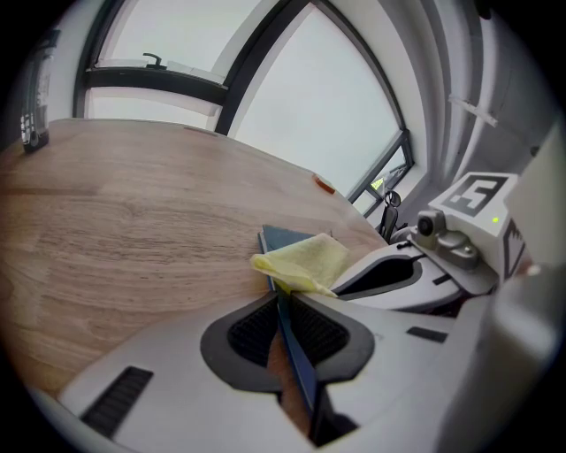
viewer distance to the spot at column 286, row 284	10.9cm
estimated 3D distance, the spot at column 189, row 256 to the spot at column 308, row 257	11.5cm
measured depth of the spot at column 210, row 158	24.3cm
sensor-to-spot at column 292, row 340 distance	9.7cm
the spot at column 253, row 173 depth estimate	28.7cm
